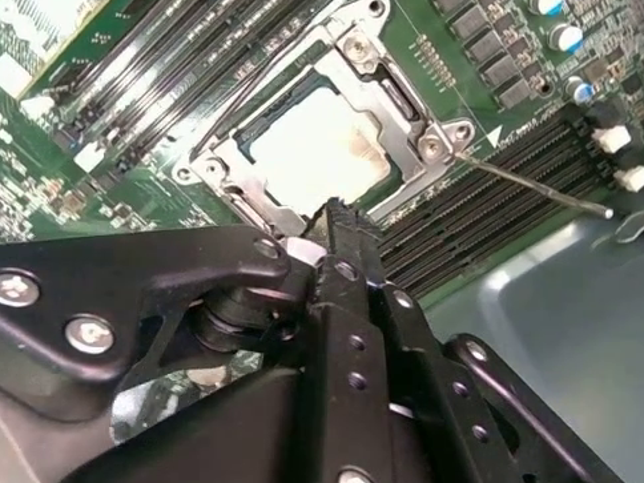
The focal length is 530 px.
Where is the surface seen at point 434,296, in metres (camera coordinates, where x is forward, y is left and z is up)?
(0.241, -0.051, -0.025)

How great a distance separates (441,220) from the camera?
0.727 ft

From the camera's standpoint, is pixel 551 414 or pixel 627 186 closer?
pixel 551 414

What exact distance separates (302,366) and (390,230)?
142 millimetres

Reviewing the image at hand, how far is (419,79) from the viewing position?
7.63 inches

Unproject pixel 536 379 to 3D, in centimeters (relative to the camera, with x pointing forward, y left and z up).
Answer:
(18.6, -7.6, -4.9)

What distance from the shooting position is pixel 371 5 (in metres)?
0.18

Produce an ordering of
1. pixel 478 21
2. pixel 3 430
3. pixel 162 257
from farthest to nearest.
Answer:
pixel 478 21
pixel 162 257
pixel 3 430

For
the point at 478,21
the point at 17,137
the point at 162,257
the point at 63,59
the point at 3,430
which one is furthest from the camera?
the point at 17,137

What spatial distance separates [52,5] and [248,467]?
0.18 metres

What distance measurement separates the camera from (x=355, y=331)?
9.4 centimetres

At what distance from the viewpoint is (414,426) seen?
89 mm

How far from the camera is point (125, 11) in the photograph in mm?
162

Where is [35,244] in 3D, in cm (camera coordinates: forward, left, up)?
(7.7, 4.3, 0.0)

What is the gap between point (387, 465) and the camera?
0.223ft

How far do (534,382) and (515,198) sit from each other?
0.243 ft

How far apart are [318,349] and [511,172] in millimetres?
153

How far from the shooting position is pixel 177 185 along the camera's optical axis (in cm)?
21.3

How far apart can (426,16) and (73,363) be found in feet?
0.54

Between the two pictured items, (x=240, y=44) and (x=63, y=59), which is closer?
(x=63, y=59)

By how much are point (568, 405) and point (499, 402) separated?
82 millimetres

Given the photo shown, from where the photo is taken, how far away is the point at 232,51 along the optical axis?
0.19 metres

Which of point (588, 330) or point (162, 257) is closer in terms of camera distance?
point (162, 257)
